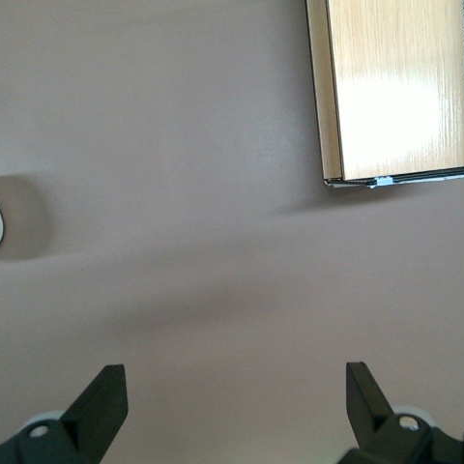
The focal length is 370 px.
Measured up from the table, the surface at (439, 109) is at 15.7 centimeters.
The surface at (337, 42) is 15.9 centimeters above the table.
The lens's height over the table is 61.2 centimeters.
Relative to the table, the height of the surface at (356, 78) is 15.9 centimeters.
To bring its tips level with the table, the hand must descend 46.5 centimeters.
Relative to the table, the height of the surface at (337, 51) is 15.9 centimeters.
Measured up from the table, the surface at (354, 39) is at 15.9 centimeters.
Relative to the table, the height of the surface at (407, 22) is 15.8 centimeters.
